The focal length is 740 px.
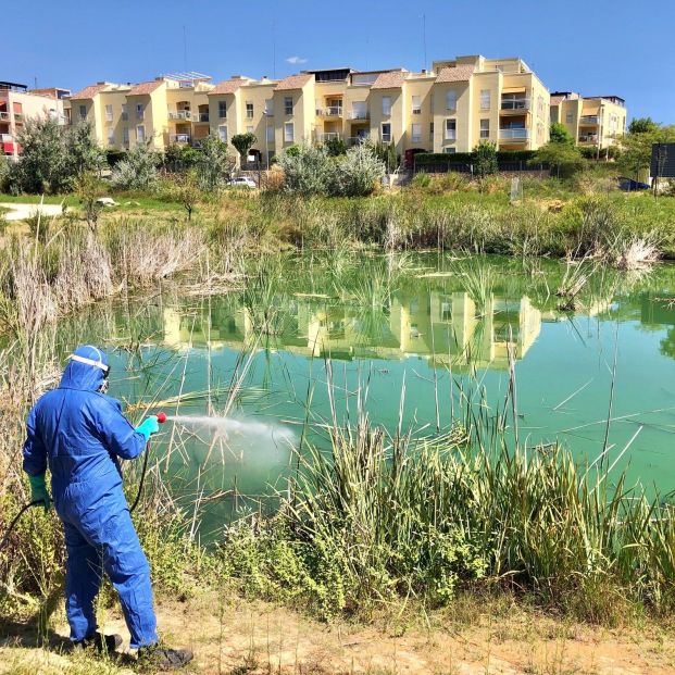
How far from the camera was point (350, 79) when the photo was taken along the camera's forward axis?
57844 mm

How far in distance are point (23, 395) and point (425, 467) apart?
2593mm

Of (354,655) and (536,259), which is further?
(536,259)

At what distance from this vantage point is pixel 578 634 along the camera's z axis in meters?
3.58

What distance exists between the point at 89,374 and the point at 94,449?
0.32 meters

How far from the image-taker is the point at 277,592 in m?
3.99

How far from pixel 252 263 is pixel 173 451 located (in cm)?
1200

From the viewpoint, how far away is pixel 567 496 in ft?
13.3

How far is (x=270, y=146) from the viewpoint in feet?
190

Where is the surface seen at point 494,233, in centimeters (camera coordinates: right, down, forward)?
(441, -294, 2083)

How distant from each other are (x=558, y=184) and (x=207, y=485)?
29254 millimetres

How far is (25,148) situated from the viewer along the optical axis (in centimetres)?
3005

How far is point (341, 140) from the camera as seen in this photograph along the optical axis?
5206 centimetres

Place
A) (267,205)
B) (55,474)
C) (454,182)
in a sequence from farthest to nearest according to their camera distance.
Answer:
(454,182) > (267,205) > (55,474)

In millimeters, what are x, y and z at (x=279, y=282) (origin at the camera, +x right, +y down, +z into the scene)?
(-1184, -1139, 15180)

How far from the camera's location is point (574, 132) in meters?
64.4

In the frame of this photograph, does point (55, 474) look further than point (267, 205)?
No

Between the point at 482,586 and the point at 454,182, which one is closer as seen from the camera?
the point at 482,586

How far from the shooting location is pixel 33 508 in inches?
149

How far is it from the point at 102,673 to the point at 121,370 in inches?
240

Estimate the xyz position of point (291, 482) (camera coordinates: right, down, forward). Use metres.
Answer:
(-0.32, 1.03, 5.25)

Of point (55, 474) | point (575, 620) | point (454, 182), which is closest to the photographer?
point (55, 474)

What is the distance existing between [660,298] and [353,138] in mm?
43956
